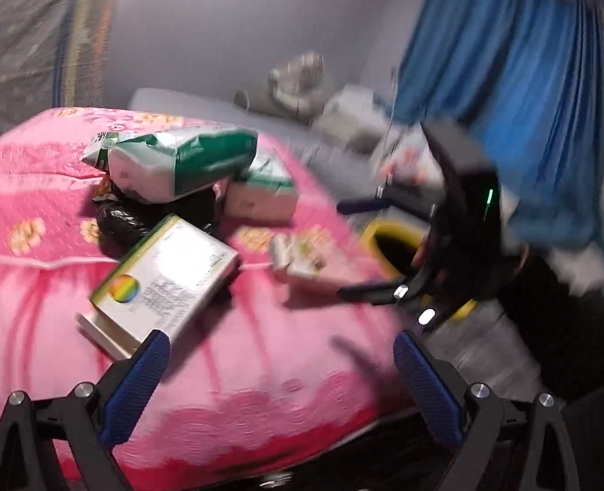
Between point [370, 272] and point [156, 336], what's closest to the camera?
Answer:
Point [156, 336]
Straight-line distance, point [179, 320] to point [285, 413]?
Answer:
~9.7 cm
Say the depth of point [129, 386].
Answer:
~6.7 cm
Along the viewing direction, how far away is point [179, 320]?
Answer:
~15.4 cm
